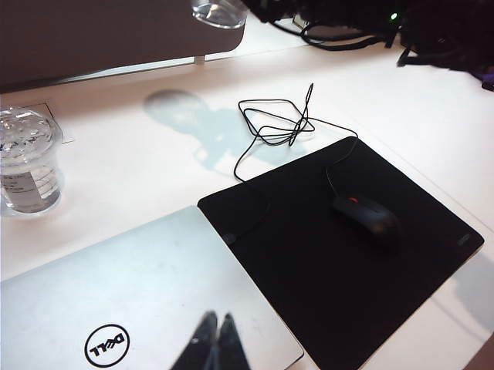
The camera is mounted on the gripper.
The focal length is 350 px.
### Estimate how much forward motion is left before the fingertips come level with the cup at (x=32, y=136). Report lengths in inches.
11.6 inches

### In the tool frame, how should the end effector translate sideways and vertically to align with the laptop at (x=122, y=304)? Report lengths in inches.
Left by 5.1 inches, down by 8.1 inches

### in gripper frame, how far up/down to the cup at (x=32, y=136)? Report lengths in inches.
Down by 2.4 inches

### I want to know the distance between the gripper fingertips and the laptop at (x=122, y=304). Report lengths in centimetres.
31.3 centimetres

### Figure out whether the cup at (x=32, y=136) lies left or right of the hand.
Left

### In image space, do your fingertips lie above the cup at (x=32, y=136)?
No

